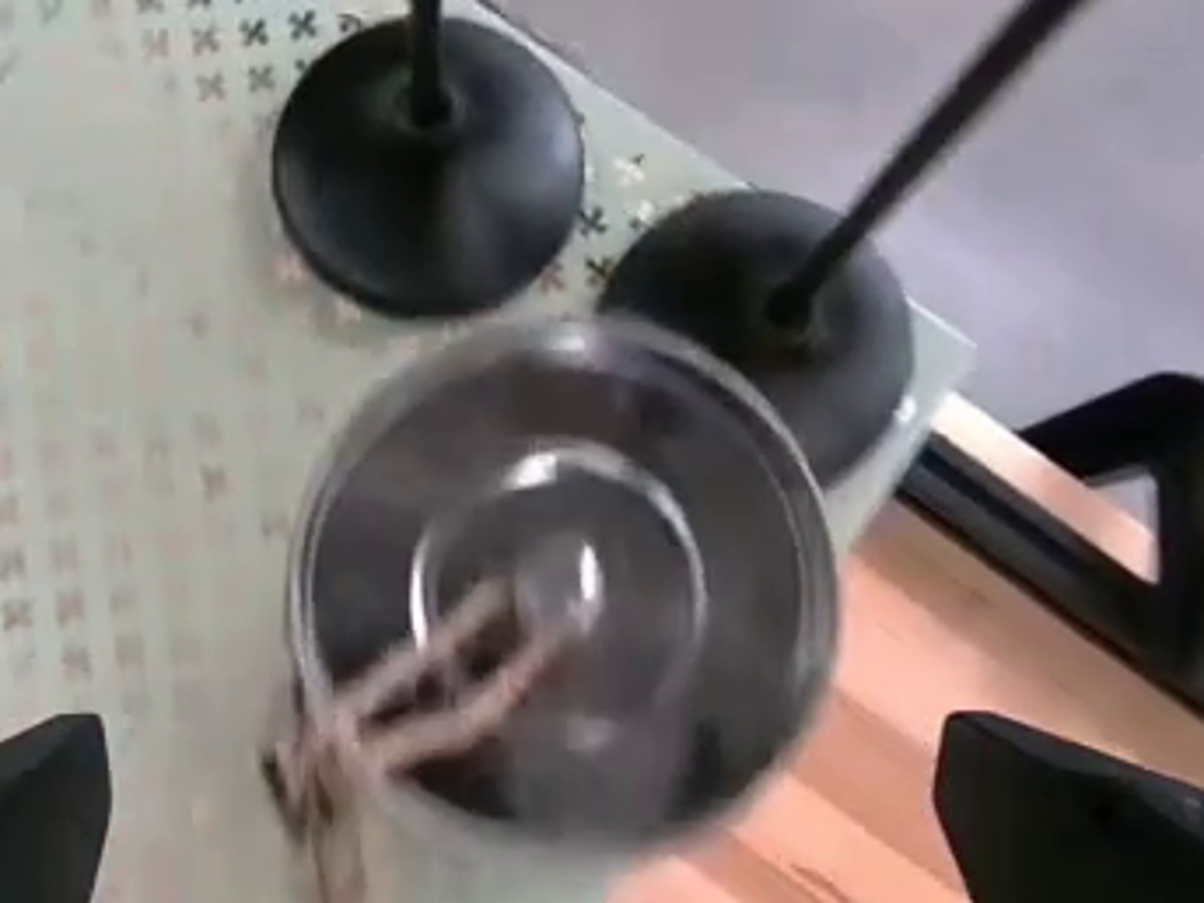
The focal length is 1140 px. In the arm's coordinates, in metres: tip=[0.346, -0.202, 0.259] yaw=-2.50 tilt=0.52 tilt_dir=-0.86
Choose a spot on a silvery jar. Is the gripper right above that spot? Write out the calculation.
Silvery jar: at (565, 614)
Going straight down, the gripper lands at: (529, 753)
Gap right in the picture ≈ 0.005 m
Gap up in the picture ≈ 0.019 m
Picture right, in the arm's axes = (cos(yaw), sin(yaw)) = (cos(-2.50), sin(-2.50)) = (-0.801, -0.598)
Picture up, in the arm's axes = (-sin(yaw), cos(yaw)) = (0.598, -0.801)
Move = gap right · picture right + gap up · picture up = 0.005 · (-0.801, -0.598) + 0.019 · (0.598, -0.801) = (0.007, -0.018) m
Target = tip + move = (0.346, -0.202) + (0.007, -0.018) = (0.353, -0.220) m
Length of the move = √(0.007² + (-0.018)²) = 0.019 m
Lined up (within 0.02 m)? 0.019 < 0.02, so yes
